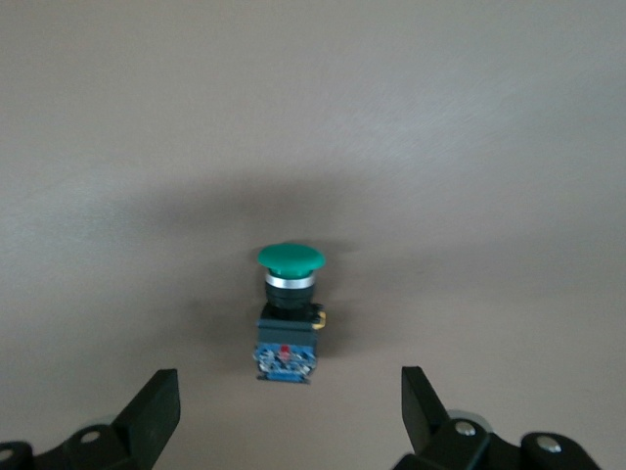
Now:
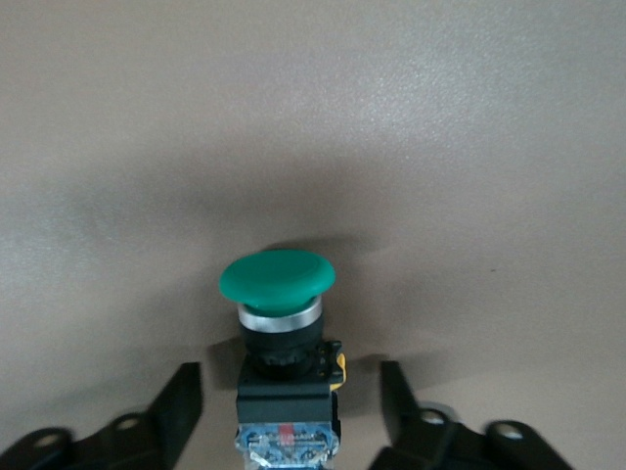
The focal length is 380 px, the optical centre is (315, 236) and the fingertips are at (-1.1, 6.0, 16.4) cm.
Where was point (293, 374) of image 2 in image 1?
[292, 316]
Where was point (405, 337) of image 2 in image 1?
[366, 306]
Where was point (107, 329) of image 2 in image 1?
[169, 284]
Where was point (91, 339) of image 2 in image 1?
[158, 290]
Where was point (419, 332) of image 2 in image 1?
[377, 303]
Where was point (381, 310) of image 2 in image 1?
[352, 289]
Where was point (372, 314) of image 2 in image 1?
[345, 291]
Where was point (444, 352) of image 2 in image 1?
[393, 317]
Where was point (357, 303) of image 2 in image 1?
[336, 282]
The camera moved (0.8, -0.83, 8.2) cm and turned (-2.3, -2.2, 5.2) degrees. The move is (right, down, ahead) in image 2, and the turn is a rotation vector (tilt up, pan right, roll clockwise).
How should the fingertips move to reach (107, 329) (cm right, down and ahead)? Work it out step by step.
Match in image 1: (169, 284)
Lens distortion: small
Corrected for the turn = (169, 284) rotated by (2.3, 2.2, -5.2) degrees = (190, 280)
Shift in x = 190 - 107 = 83 px
Pixels from centre = 190 - 315 = -125 px
Depth = (focal length × move right - pixels from centre × move ahead) / shift = (380 × 0.8 - (-125) × 8.2) / 83 = (304 - (-1025)) / 83 = 1329 / 83 = 16.0 cm
Right of the camera = (x - centre x) × depth / focal length = (107 - 315) × 16.0 / 380 = -8.8 cm
Down from the camera = (y - centre y) × depth / focal length = (329 - 236) × 16.0 / 380 = 3.9 cm
From the fingertips = (right, down, depth) - fingertips = (-8.8, 3.9, 16.0) - (-1.1, 6.0, 16.4) = (-7.7, -2.1, -0.4) cm
Would closing now pinch that exact spot? no
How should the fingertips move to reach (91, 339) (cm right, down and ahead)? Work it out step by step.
Match in image 1: (158, 290)
Lens distortion: small
Corrected for the turn = (158, 290) rotated by (2.3, 2.2, -5.2) degrees = (180, 287)
Shift in x = 180 - 91 = 89 px
Pixels from centre = 180 - 315 = -135 px
Depth = (focal length × move right - pixels from centre × move ahead) / shift = (380 × 0.8 - (-135) × 8.2) / 89 = (304 - (-1107)) / 89 = 1411 / 89 = 15.9 cm
Right of the camera = (x - centre x) × depth / focal length = (91 - 315) × 15.9 / 380 = -9.4 cm
Down from the camera = (y - centre y) × depth / focal length = (339 - 236) × 15.9 / 380 = 4.3 cm
From the fingertips = (right, down, depth) - fingertips = (-9.4, 4.3, 15.9) - (-1.1, 6.0, 16.4) = (-8.3, -1.7, -0.5) cm
Would closing now pinch that exact spot? no
